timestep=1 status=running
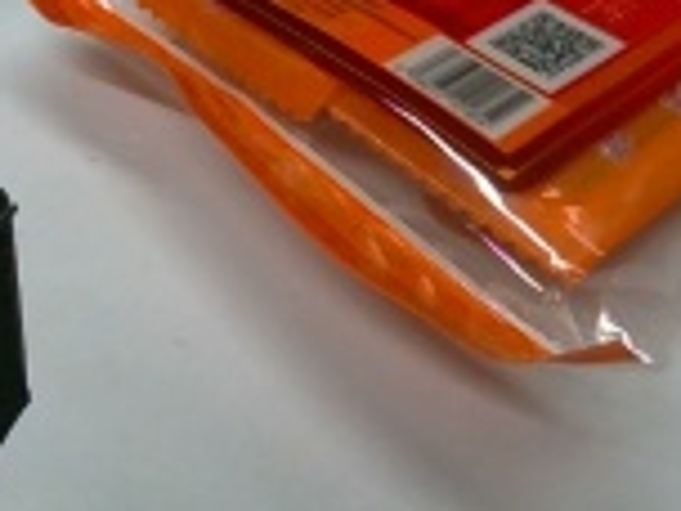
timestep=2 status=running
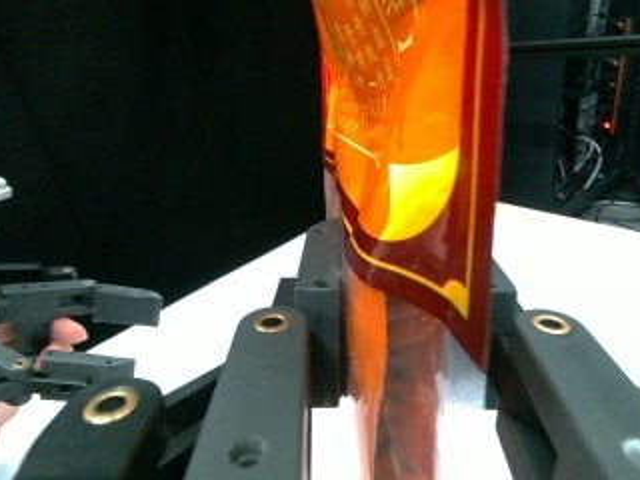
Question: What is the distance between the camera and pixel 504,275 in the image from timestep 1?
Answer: 18.5 cm

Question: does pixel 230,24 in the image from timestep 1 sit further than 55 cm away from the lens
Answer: No

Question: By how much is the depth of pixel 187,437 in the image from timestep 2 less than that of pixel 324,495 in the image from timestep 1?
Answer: 10.7 cm

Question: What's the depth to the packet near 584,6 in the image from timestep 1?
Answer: 22.1 cm

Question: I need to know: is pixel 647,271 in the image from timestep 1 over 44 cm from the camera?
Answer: No

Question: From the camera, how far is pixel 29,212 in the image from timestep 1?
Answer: 22.5 cm

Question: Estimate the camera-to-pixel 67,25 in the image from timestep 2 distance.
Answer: 84.4 cm

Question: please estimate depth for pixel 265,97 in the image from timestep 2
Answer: 115.1 cm

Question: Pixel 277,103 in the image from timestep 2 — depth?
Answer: 117.8 cm

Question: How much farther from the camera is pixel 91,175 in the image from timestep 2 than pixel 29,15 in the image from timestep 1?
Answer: 65.1 cm

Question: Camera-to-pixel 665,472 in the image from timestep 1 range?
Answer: 17.1 cm

